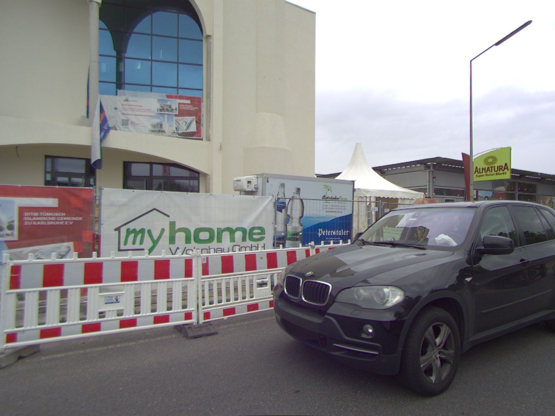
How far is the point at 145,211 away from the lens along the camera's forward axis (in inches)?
242

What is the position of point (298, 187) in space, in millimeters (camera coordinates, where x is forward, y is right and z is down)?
(9486, 598, -557)

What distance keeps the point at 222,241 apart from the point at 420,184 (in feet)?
62.7

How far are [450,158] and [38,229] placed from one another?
73.0ft

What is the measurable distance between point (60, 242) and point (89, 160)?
759 centimetres

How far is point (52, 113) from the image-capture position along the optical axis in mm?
12983

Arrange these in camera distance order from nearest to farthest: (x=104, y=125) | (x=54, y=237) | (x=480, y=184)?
(x=54, y=237)
(x=104, y=125)
(x=480, y=184)

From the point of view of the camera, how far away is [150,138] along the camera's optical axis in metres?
13.2

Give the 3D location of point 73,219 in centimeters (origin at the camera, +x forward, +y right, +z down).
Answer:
(558, -331, 18)

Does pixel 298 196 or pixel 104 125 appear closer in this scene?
pixel 298 196

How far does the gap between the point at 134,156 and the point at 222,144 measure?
3.66 meters

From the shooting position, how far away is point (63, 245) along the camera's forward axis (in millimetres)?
5473

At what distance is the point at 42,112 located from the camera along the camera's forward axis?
505 inches

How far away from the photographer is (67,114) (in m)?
13.3

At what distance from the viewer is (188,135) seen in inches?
580

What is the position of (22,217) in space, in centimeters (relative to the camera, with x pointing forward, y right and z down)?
(525, -388, 14)

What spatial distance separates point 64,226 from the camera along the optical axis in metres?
5.50

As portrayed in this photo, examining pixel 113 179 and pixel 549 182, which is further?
pixel 549 182

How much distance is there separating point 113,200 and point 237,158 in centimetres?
995

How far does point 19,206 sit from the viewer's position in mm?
5197

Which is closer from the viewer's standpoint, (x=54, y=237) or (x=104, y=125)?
(x=54, y=237)

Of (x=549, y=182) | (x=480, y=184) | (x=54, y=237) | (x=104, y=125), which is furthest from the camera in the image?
(x=549, y=182)

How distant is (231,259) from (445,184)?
21.8 m
